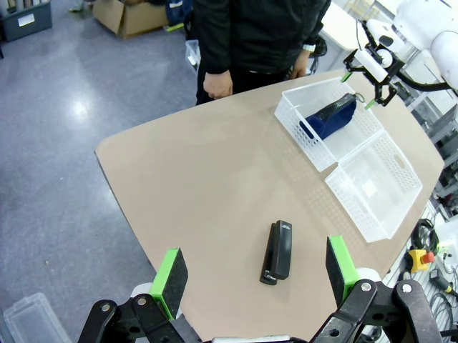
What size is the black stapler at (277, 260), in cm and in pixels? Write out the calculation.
True size ~ 12.1 cm
Opposite edges: (272, 284), (286, 221)
Size in the image = sqrt((286 - 272)**2 + (284 - 221)**2) = 65 px
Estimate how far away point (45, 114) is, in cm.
138.2
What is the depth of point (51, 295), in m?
0.95
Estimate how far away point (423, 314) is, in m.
0.06
